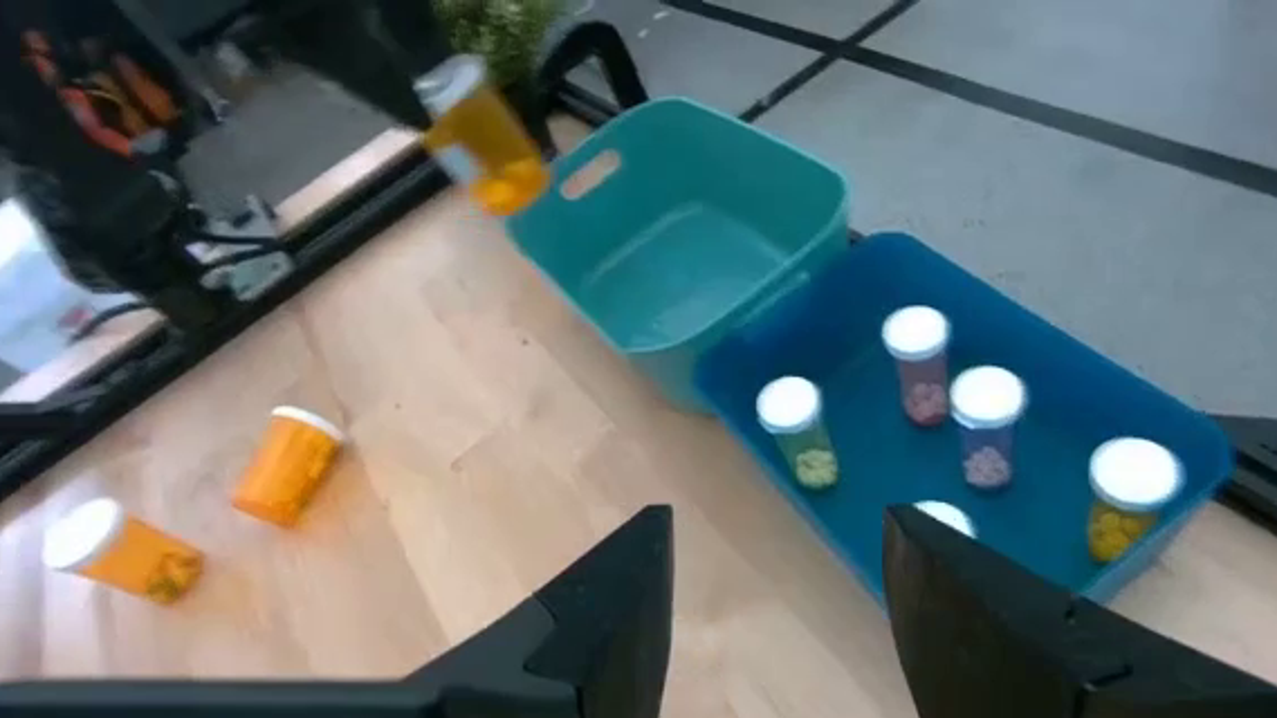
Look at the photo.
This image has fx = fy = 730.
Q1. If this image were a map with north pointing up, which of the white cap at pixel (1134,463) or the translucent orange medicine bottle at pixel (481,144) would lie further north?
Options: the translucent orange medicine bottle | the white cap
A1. the translucent orange medicine bottle

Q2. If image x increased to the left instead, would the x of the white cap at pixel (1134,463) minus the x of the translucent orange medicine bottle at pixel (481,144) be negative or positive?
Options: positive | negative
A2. negative

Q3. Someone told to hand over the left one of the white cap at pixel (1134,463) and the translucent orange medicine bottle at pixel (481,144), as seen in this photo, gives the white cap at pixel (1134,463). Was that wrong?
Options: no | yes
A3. yes

